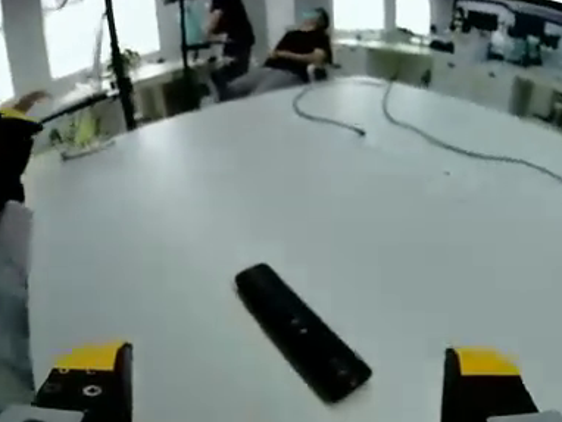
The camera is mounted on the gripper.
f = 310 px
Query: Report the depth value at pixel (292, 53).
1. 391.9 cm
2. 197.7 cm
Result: 2
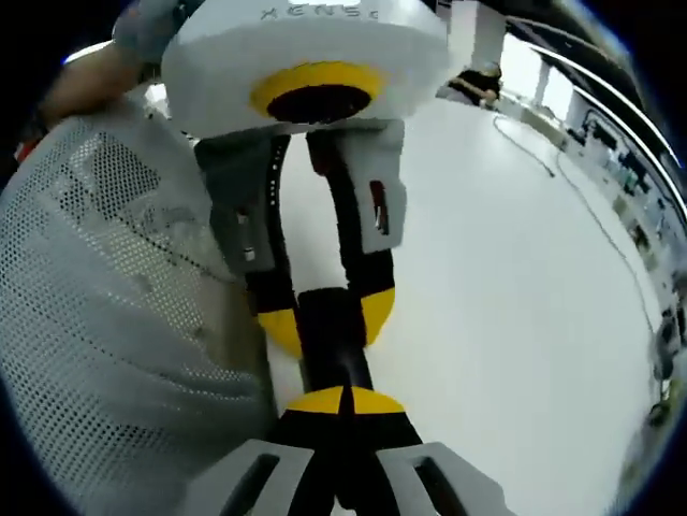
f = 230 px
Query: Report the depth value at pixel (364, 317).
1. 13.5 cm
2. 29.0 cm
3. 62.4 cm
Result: 1
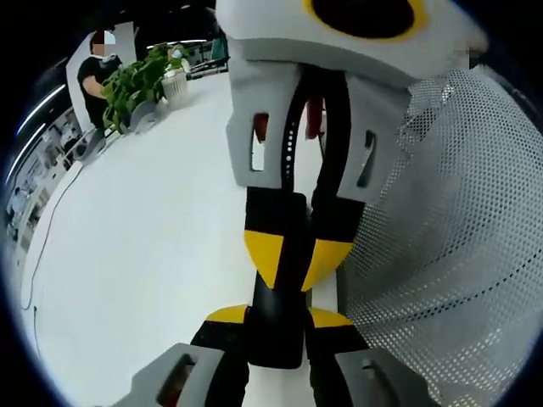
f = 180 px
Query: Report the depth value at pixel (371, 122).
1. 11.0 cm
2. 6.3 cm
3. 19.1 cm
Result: 2
